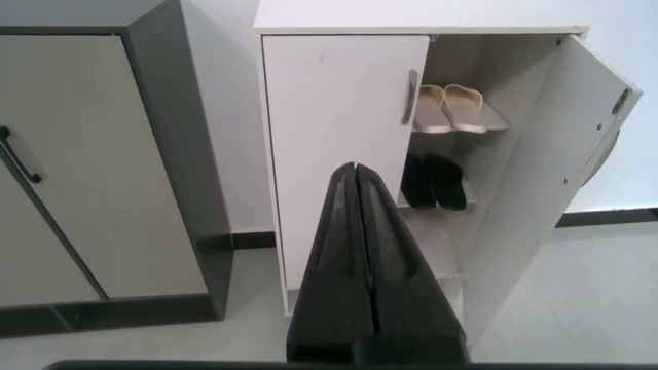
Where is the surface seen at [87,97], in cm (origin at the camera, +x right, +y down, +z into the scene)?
(-36.4, -14.1, 50.3)

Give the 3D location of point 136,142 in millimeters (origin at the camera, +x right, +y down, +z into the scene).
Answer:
(-322, -81, 559)

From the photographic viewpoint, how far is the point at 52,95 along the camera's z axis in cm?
49.5

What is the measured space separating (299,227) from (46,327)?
0.717 m

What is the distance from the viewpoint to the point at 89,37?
453mm

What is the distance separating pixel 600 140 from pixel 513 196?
220 mm

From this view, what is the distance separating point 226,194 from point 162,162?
1.299 ft

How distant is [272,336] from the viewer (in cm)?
90.5

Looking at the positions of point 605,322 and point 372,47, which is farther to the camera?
point 605,322

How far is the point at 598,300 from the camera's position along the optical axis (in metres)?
1.006

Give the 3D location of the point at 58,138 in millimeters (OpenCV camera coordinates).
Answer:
(-437, -85, 538)

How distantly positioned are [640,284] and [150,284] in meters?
1.418

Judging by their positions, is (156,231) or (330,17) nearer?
(330,17)

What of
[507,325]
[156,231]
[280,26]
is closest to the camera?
[280,26]

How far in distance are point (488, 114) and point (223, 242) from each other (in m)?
0.751

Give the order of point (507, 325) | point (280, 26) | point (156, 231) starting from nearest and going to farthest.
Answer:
point (280, 26) → point (156, 231) → point (507, 325)

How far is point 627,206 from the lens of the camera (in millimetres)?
1202

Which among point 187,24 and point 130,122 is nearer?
point 130,122

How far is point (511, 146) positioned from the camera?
67.9 cm

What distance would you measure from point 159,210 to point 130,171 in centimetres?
9.8

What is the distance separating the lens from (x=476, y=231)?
822mm

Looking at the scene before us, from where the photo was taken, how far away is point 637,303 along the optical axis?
100.8 cm

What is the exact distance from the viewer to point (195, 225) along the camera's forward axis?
72.6 centimetres
